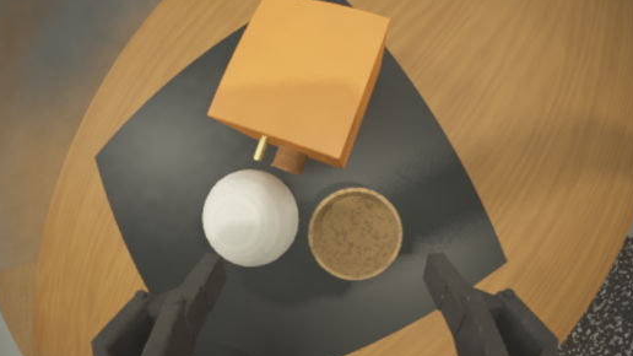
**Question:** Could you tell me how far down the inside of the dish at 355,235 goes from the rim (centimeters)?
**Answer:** 2.1 cm.

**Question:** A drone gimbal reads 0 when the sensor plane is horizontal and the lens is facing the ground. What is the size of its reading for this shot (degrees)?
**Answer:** 8°.

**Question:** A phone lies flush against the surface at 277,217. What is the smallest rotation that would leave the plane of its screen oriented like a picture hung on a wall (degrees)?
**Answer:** 38°.

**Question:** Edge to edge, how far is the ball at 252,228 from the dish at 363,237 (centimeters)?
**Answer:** 0.7 cm.

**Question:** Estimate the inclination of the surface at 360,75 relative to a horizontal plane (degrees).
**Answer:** 1°.

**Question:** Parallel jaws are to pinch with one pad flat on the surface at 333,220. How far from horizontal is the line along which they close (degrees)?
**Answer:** 90°.

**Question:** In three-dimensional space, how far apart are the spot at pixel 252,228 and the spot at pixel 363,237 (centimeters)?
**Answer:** 7.7 cm.

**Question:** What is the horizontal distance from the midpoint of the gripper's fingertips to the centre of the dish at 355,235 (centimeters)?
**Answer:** 1.6 cm.

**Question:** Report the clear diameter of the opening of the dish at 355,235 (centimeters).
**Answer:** 5.0 cm.

